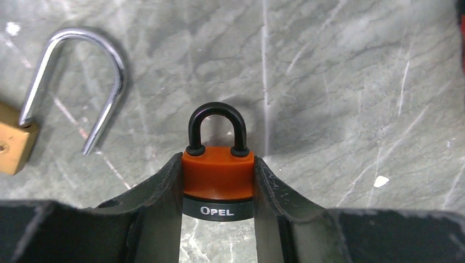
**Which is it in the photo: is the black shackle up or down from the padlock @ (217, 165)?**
Up

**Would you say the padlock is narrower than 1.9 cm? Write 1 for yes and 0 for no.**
0

